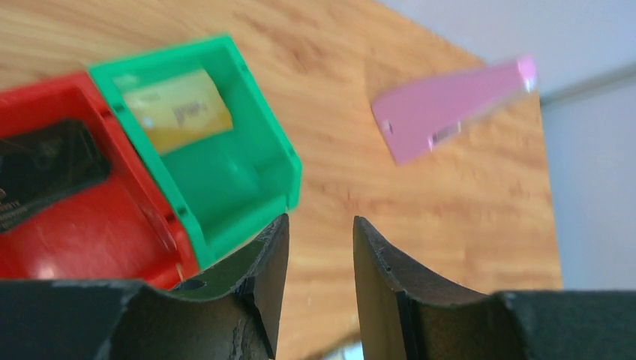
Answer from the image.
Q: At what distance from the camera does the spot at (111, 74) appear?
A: 9.4 inches or so.
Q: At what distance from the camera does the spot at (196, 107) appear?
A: 12.4 inches or so.
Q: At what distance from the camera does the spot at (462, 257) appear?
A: 21.4 inches or so.
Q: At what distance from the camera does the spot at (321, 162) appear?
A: 16.7 inches or so.
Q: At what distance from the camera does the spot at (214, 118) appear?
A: 12.7 inches or so.
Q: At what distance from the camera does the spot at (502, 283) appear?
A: 23.5 inches or so.
